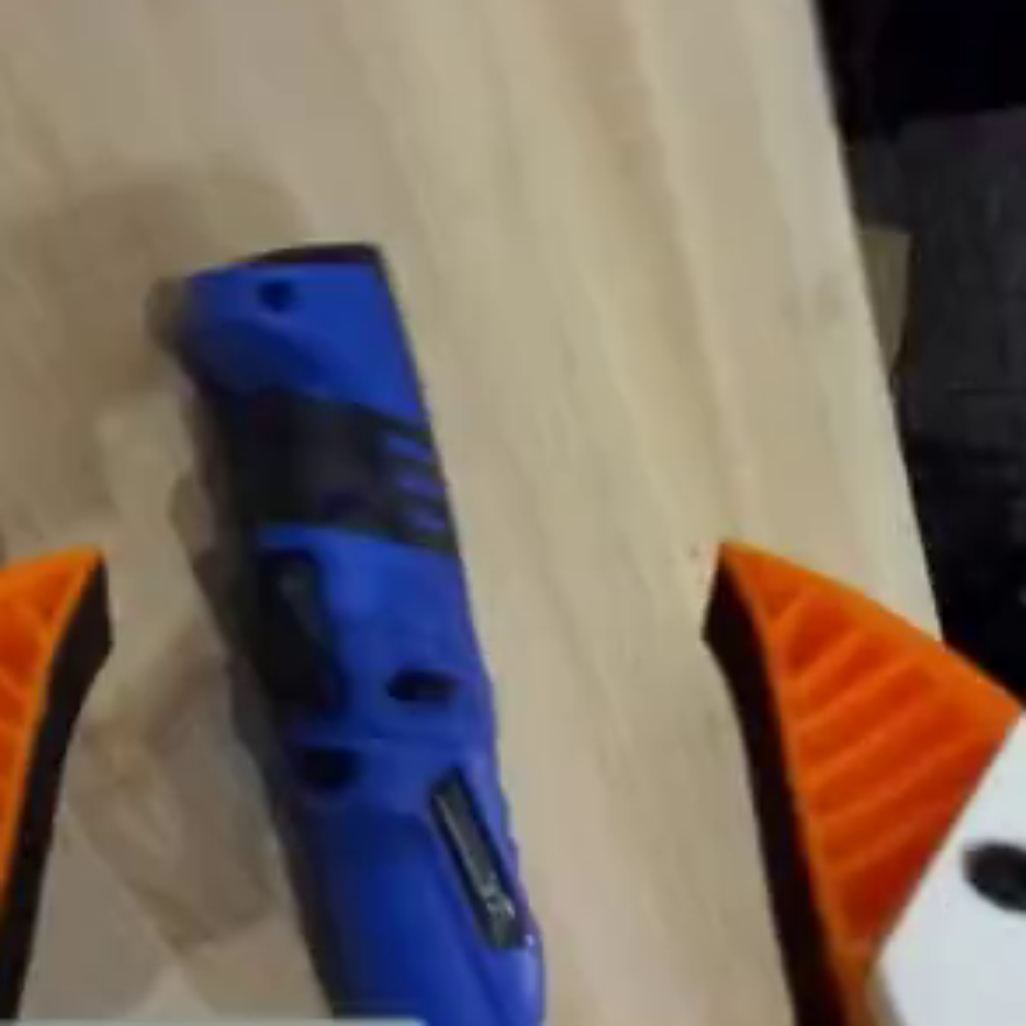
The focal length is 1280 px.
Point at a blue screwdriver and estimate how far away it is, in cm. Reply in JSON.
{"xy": [362, 751], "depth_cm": 25.5}
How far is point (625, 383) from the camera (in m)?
0.35
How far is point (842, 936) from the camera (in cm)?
11.8
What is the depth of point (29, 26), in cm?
22.5
